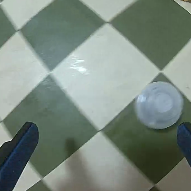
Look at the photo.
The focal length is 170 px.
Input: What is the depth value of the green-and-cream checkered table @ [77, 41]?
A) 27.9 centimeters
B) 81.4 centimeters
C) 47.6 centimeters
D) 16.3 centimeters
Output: D) 16.3 centimeters
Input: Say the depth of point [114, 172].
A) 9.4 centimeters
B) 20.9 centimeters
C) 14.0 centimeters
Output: C) 14.0 centimeters
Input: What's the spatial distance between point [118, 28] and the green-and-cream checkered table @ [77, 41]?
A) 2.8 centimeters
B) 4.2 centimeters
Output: B) 4.2 centimeters
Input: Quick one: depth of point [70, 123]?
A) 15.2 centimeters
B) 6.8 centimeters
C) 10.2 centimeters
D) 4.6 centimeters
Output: A) 15.2 centimeters
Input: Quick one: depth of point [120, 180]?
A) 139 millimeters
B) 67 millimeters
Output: A) 139 millimeters
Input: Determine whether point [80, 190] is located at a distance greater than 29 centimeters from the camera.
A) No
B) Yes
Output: A) No
